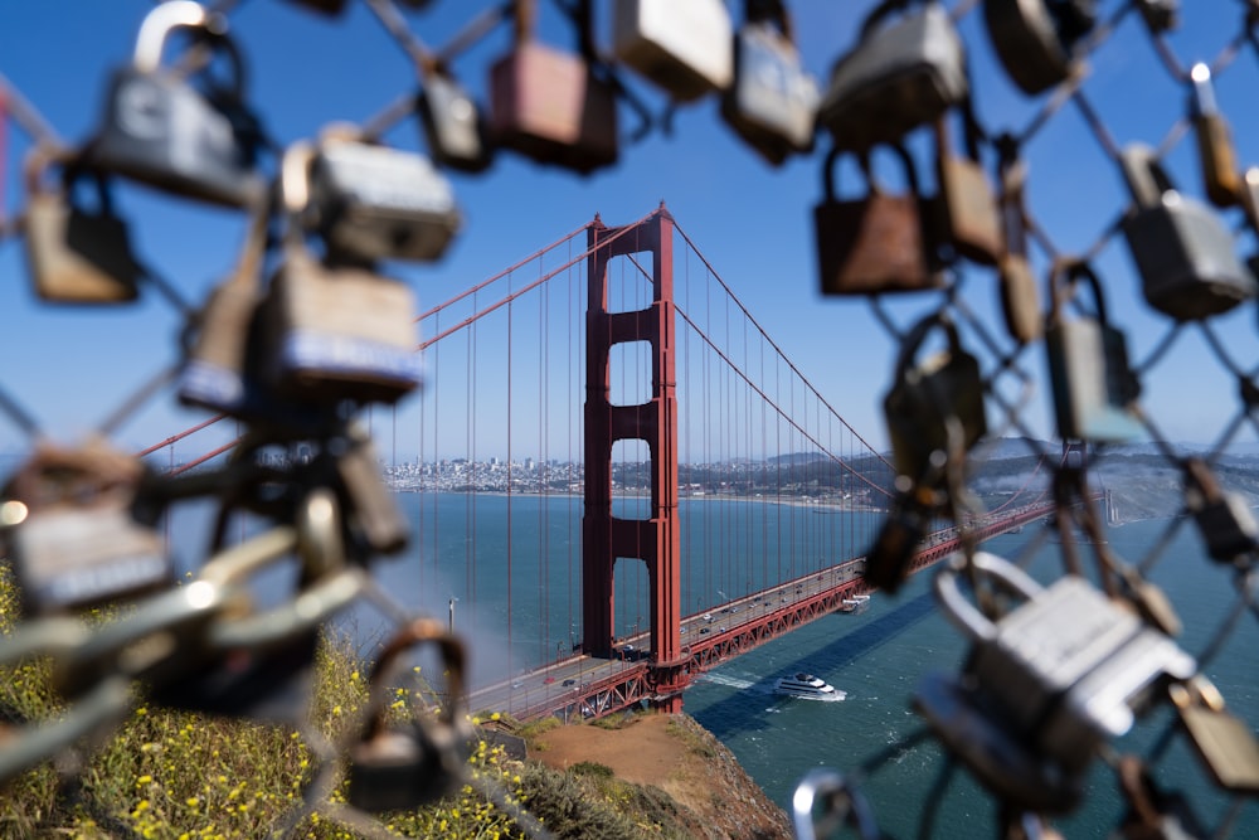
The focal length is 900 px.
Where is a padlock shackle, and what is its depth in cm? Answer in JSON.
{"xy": [963, 605], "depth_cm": 28.2}
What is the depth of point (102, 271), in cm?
22.8
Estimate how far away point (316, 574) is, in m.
0.224
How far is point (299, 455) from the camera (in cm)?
24.3
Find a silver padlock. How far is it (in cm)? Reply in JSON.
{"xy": [1058, 658], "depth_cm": 25.5}
